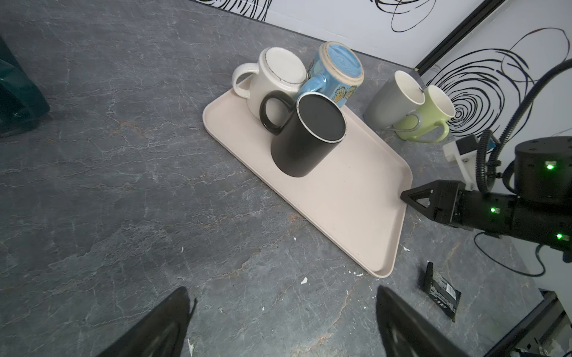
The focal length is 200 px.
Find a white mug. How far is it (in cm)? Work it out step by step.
Location: (278, 72)
Opposite edges: (242, 97), (300, 59)
Size in the image = √((300 − 242)² + (97 − 59)²) = 69 px
Actual size ≈ 11.0 cm
Depth = focal length × actual size / size in the image = 200 × 11.0 / 69 = 31.9 cm
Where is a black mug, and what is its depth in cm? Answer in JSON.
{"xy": [314, 128], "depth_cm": 25.5}
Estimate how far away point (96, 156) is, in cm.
23.5
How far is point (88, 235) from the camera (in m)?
0.205
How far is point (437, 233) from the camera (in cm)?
42.4
